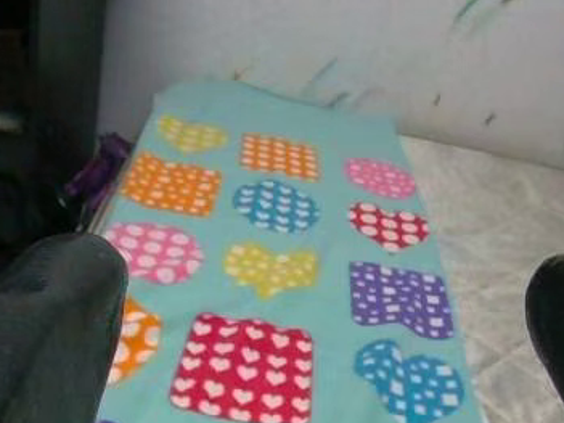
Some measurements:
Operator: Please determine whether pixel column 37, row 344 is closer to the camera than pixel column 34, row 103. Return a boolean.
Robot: true
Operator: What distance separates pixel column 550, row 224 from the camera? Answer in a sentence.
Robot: It's roughly 43.3 in from the lens.
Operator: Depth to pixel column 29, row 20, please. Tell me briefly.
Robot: Around 34.6 in.
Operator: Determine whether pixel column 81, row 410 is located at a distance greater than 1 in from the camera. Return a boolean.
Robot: true
